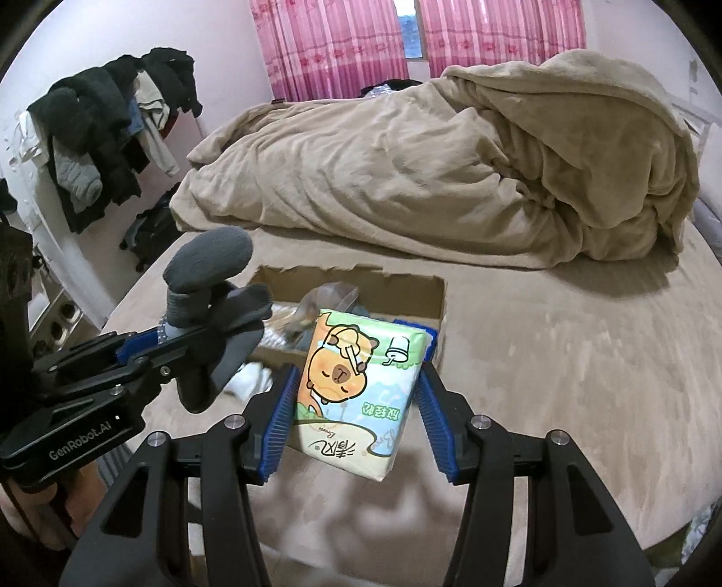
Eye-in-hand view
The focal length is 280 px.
how far away is the tissue pack from the camera in this shot
In m, please. A rough figure will do. Return JSON.
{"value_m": 0.10}

Of the spot at (296, 123) and the spot at (282, 208), which sits deeper in the scene? Return JSON.
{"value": "spot at (296, 123)"}

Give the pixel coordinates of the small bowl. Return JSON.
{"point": null}

